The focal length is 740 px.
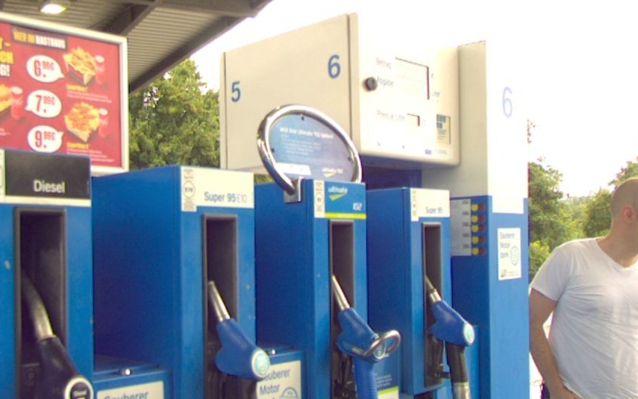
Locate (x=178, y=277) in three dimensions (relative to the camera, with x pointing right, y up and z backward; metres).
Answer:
(-0.37, -0.20, -1.96)

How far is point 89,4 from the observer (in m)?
1.33

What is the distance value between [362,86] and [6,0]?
1.06 metres

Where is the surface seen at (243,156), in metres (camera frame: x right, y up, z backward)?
(-0.17, 0.09, -1.64)

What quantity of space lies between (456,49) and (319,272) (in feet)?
2.35

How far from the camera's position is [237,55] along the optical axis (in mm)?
2249

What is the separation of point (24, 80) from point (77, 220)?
0.33 metres

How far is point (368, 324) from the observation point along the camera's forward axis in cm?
1641

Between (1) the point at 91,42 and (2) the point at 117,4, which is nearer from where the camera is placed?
(1) the point at 91,42

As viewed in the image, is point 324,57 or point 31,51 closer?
point 31,51

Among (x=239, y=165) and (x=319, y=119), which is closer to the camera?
(x=239, y=165)

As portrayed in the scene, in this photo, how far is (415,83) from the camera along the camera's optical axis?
2080 mm

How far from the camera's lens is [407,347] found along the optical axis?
12.2 m

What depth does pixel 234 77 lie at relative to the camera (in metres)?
2.29

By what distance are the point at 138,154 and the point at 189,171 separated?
7.9 inches

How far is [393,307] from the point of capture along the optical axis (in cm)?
2229

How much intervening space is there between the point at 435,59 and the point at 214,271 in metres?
0.85

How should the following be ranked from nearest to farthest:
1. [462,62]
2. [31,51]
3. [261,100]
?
[31,51] < [261,100] < [462,62]

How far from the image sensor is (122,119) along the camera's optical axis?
1716 millimetres

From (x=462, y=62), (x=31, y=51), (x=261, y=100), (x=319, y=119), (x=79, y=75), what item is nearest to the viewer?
(x=31, y=51)

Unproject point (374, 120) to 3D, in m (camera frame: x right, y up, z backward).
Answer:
(0.13, 0.18, -1.83)

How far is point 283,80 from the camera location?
2.11 metres

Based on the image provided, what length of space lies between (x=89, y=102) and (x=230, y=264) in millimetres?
588
